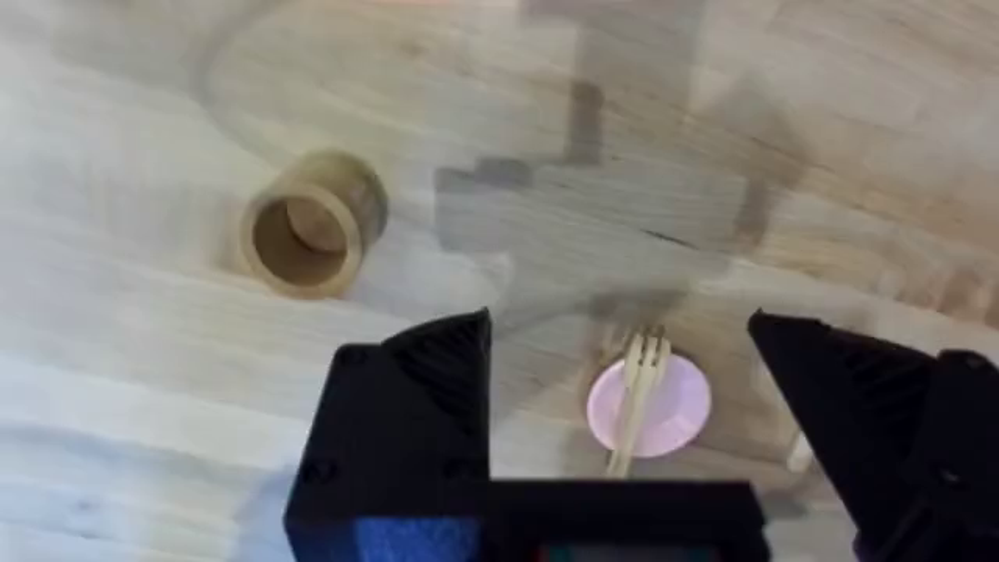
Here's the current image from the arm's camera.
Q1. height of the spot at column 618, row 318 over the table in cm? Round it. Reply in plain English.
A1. Its height is 0cm.

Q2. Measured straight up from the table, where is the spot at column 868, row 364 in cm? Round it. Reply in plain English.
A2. It's 23cm up.

